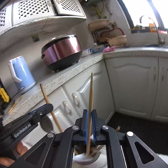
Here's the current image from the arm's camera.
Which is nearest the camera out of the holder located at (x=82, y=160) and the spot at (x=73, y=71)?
The holder located at (x=82, y=160).
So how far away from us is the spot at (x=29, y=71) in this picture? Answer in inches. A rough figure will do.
Around 18 inches.
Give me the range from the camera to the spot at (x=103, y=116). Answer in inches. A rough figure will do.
Around 28 inches.
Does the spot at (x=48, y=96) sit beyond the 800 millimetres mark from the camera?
Nope.
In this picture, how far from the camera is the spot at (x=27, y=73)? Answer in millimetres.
Around 435 millimetres.
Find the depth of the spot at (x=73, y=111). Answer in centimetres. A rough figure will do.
Around 46 centimetres.
